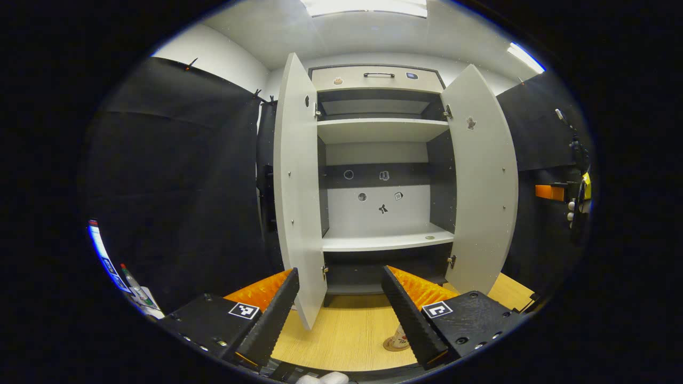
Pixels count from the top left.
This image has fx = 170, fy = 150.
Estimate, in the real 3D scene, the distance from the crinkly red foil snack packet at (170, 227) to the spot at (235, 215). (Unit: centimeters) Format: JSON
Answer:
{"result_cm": null}
Which is closer to the camera if you compare the grey cabinet at (381, 243) and the spot at (403, 140)? Format: JSON
Answer:
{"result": "grey cabinet at (381, 243)"}
